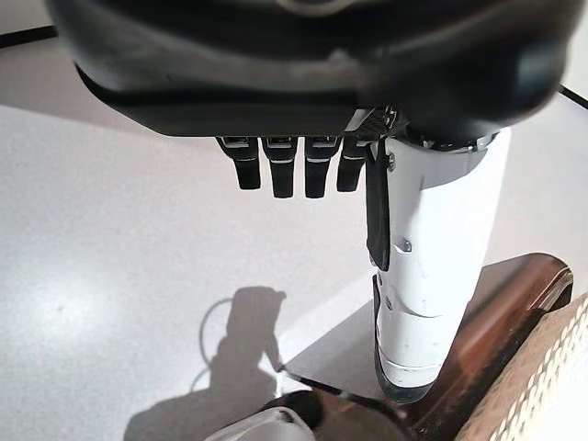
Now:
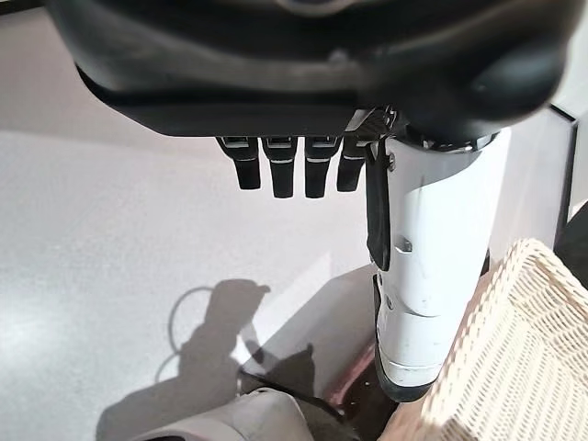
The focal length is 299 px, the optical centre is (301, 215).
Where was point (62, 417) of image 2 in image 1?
[115, 386]
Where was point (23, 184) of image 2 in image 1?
[108, 171]
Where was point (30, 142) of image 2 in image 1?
[118, 136]
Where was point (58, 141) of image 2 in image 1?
[140, 136]
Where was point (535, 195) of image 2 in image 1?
out of view
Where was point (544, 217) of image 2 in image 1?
out of view
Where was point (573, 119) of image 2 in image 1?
out of view
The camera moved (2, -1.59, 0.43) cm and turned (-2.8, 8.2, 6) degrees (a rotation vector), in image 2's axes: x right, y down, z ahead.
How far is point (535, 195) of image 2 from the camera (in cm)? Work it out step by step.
In image 1: out of view, so can't triangulate
Estimated depth: about 90.3 cm
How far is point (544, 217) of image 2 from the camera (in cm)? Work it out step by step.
In image 1: out of view, so can't triangulate
Estimated depth: about 86.3 cm
